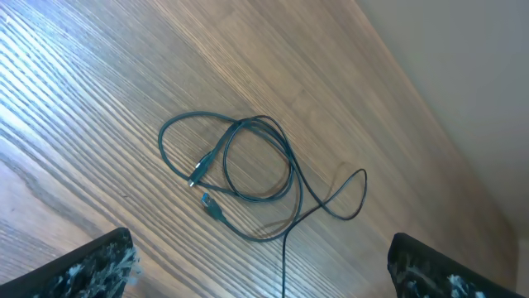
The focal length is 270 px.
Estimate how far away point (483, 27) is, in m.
0.506
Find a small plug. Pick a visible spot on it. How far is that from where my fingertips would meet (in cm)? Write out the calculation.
Where the fingertips would meet: at (262, 244), depth ≈ 9.5 cm
Small plug: at (212, 207), depth ≈ 33.9 cm
Ahead = object depth - fingertip depth = 33.9 - 9.5 = 24.4 cm
Right of the fingertips ≈ -6.6 cm
Down from the fingertips ≈ 3.9 cm
Total distance = √(ahead² + right² + down²) = √(24.4² + (-6.6)² + 3.9²) = 25.6 cm
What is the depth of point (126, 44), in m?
0.314
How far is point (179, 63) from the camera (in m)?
0.346
